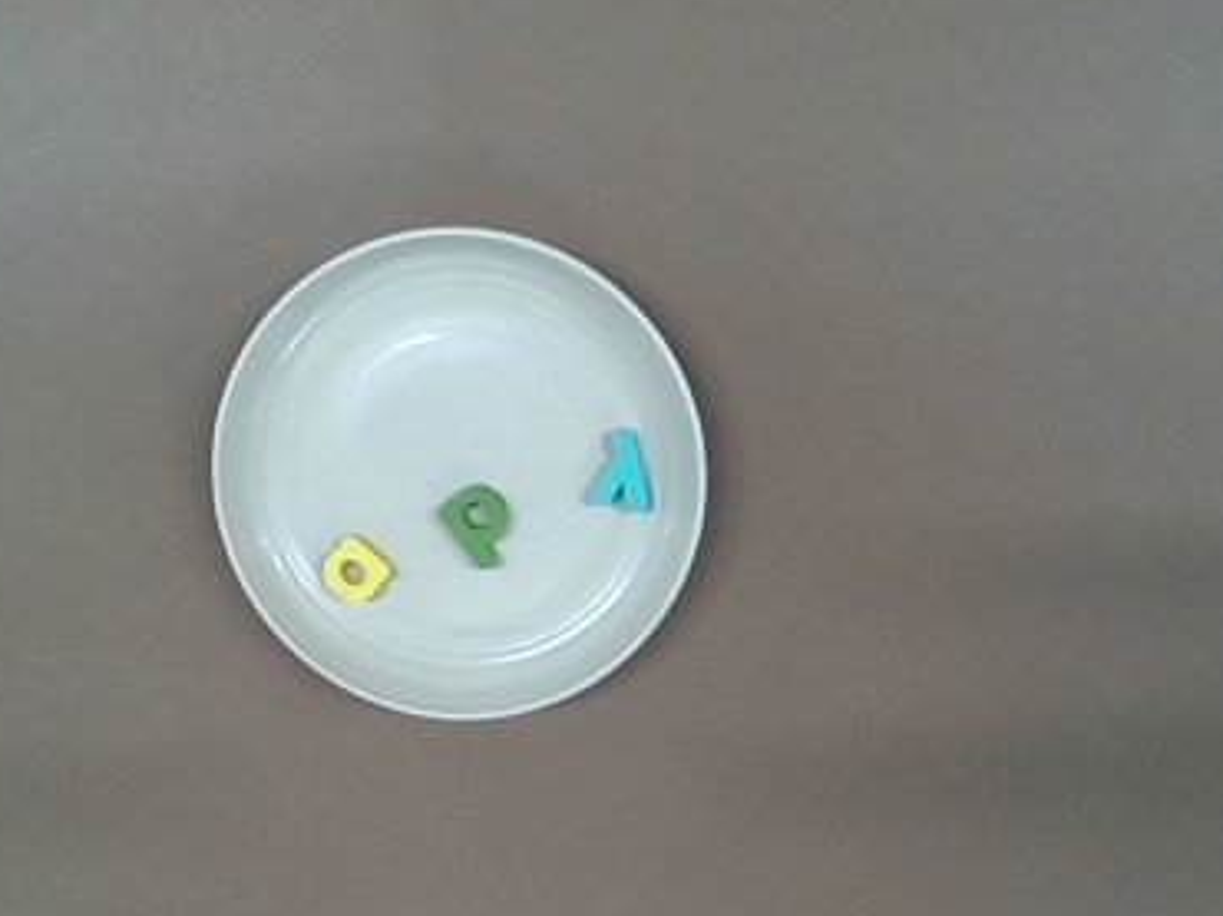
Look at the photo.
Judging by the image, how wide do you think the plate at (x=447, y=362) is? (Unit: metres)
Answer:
~0.197 metres
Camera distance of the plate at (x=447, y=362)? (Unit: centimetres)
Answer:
~51.9 centimetres
